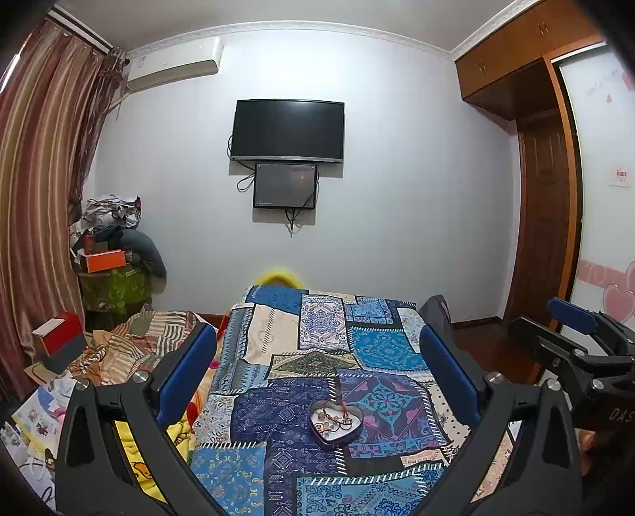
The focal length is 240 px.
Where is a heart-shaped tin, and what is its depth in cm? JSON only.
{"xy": [335, 425], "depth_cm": 35.0}
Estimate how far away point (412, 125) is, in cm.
152.4
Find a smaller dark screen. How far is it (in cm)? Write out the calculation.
Pixel: (285, 185)
Endpoints: (254, 184), (314, 186)
Apparent size = √((314 − 254)² + (186 − 184)²) = 60 px
Real size ≈ 38.0 cm
Distance = focal length × real size / apparent size = 240 × 38.0 / 60 = 152.0 cm
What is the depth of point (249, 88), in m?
1.384
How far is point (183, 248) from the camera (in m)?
1.548
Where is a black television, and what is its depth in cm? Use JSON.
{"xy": [288, 130], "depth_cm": 140.3}
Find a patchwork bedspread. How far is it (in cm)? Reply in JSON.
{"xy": [318, 357], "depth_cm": 62.3}
